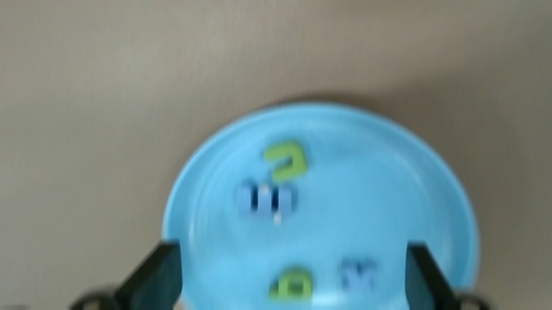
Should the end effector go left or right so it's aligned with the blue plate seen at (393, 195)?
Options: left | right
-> right
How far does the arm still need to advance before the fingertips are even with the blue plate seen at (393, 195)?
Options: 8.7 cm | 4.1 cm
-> 8.7 cm
